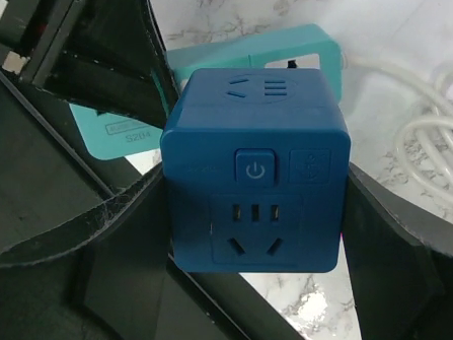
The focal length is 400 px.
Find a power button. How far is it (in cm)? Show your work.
Location: (255, 163)
Opposite edges: (236, 168), (274, 168)
Size in pixels = 274 - 236 = 38 px
Physical size ≈ 1.2 cm
Distance from the camera = focal length · physical size / size in pixels = 400 · 1.2 / 38 = 12.6 cm
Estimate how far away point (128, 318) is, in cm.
9.3
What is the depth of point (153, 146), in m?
0.23
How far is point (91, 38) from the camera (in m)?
0.19
